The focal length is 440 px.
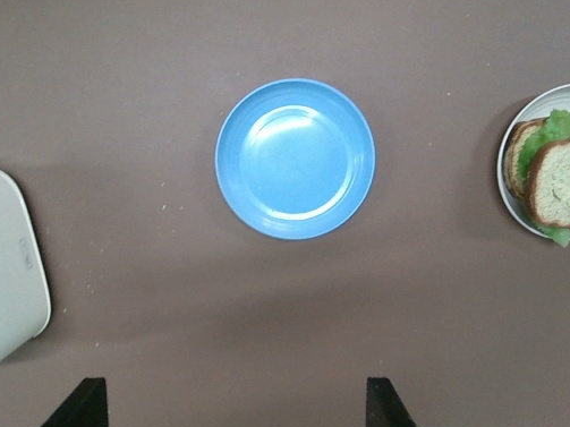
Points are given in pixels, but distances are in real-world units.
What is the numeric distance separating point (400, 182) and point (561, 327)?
0.309 metres

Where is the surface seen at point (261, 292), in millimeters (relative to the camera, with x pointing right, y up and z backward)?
(-33, -107, -592)

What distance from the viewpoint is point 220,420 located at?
61.3 cm

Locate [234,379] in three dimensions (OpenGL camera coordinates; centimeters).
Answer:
(-7.1, -23.3, -60.6)

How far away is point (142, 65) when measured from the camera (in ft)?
1.791

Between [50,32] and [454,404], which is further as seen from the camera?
[454,404]

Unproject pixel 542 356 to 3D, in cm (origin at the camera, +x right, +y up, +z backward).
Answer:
(36.0, -20.0, -62.3)

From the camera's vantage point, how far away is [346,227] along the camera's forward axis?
0.586 m

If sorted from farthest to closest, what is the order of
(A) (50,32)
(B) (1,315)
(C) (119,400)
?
(C) (119,400) → (A) (50,32) → (B) (1,315)

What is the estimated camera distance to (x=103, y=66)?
0.543m

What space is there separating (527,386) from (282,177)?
457 millimetres

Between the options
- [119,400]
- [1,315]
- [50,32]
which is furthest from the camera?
[119,400]

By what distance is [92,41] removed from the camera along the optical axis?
539mm

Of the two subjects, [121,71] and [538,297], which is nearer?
[121,71]

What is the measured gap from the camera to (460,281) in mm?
604

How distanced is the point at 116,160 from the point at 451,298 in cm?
48.5

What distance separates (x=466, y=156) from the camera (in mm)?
583

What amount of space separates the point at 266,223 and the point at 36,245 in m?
0.301

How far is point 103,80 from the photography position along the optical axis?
0.546 metres

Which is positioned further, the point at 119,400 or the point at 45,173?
the point at 119,400

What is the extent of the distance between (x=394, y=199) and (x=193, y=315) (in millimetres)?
312

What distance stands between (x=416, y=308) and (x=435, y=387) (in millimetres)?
121

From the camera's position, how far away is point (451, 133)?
0.578 m
